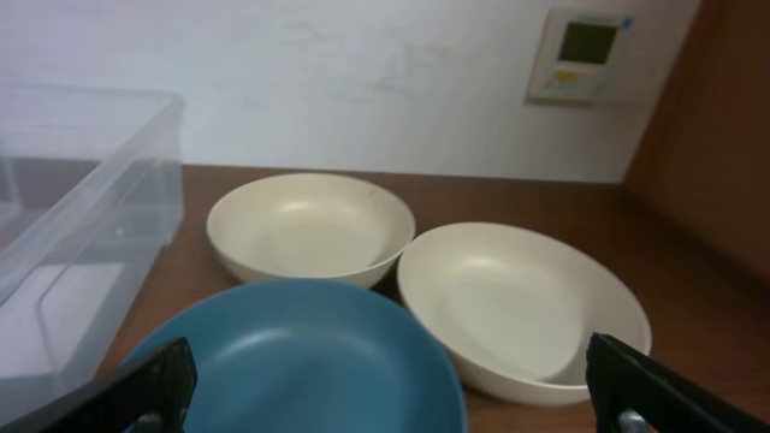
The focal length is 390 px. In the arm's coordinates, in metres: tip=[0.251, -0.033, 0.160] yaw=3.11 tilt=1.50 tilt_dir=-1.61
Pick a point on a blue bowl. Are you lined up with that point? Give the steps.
Blue bowl: pixel (319, 361)
Where the gripper would land, going straight down: below the picture
Gap right in the picture ~ -0.030 m
Gap up in the picture ~ 0.134 m
Picture right, in the arm's axes = (cos(yaw), sin(yaw)) = (cos(3.11), sin(3.11)) = (-1.000, 0.032)
Picture up, in the arm's axes = (-sin(yaw), cos(yaw)) = (-0.032, -1.000)
Move = gap right * picture right + gap up * picture up = -0.030 * (-1.000, 0.032) + 0.134 * (-0.032, -1.000) = (0.026, -0.135) m
Target = tip + move = (0.251, -0.033) + (0.026, -0.135) = (0.277, -0.168) m
Distance to move = sqrt(0.026**2 + (-0.135)**2) = 0.137 m
Lined up (within 0.02 m)? 0.137 >= 0.02, so no
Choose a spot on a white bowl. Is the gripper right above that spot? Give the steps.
White bowl: pixel (301, 226)
Where the gripper would land, going straight down: below the picture
Gap right in the picture ~ -0.078 m
Gap up in the picture ~ 0.329 m
Picture right, in the arm's axes = (cos(yaw), sin(yaw)) = (cos(3.11), sin(3.11)) = (-1.000, 0.032)
Picture up, in the arm's axes = (-sin(yaw), cos(yaw)) = (-0.032, -1.000)
Move = gap right * picture right + gap up * picture up = -0.078 * (-1.000, 0.032) + 0.329 * (-0.032, -1.000) = (0.067, -0.331) m
Target = tip + move = (0.251, -0.033) + (0.067, -0.331) = (0.318, -0.364) m
Distance to move = sqrt(0.067**2 + (-0.331)**2) = 0.338 m
Lined up (within 0.02 m)? 0.338 >= 0.02, so no
